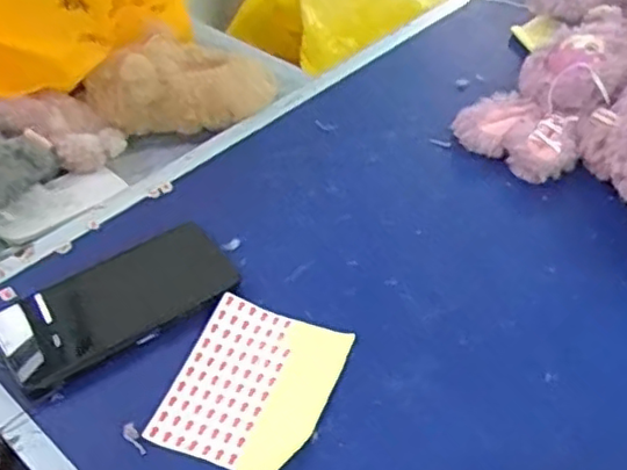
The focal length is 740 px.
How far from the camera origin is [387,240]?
0.580 meters

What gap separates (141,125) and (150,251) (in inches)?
6.52

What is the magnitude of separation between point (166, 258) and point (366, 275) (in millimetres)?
149

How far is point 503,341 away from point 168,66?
1.251 ft

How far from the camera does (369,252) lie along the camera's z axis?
57.1cm

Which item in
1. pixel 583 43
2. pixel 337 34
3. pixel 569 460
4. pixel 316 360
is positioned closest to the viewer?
pixel 569 460

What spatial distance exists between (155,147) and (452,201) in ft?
0.901

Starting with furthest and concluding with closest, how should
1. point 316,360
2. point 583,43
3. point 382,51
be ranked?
point 382,51 → point 583,43 → point 316,360

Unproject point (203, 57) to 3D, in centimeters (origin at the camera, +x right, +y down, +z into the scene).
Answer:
(-10.2, -16.5, 70.1)

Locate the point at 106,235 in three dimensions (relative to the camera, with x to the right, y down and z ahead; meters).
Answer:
(-0.160, 0.000, 0.579)

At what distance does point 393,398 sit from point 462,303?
101 millimetres

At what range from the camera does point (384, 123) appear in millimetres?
683

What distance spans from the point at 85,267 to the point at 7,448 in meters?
0.150

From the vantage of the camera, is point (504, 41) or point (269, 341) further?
point (504, 41)

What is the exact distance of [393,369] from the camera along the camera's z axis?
490 millimetres

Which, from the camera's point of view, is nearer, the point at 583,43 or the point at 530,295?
the point at 530,295

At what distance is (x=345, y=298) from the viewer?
1.763 feet

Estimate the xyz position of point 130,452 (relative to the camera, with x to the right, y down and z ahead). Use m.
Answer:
(-0.112, 0.133, 0.453)

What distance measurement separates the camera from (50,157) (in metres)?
0.643

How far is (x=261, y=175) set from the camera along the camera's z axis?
62.9cm

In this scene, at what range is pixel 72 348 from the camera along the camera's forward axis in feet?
1.738

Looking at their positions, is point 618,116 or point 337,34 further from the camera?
point 337,34

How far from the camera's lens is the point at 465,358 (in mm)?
500
